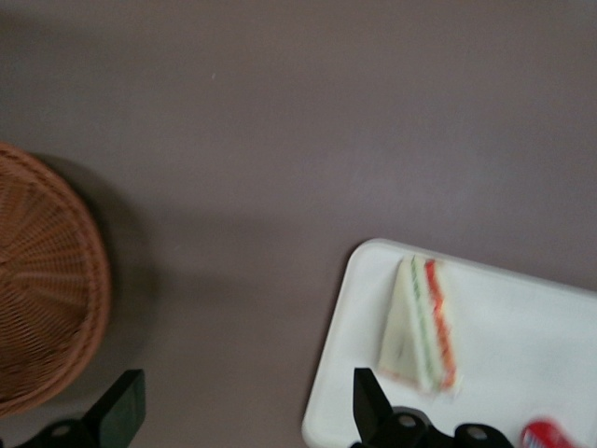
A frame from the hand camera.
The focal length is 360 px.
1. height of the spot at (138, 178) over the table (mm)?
around 0 mm
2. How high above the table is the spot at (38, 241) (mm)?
around 16 mm
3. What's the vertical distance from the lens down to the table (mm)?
around 421 mm
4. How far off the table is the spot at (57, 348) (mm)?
around 21 mm
